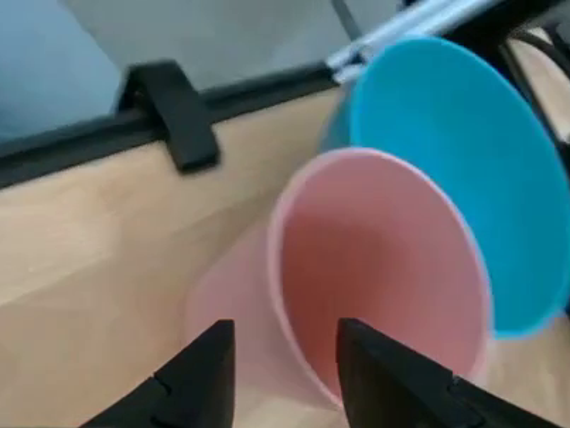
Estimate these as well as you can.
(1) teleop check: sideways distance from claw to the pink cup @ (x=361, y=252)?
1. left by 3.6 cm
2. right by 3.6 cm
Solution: 2.
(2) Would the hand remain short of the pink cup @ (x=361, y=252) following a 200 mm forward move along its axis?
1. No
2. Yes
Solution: 1.
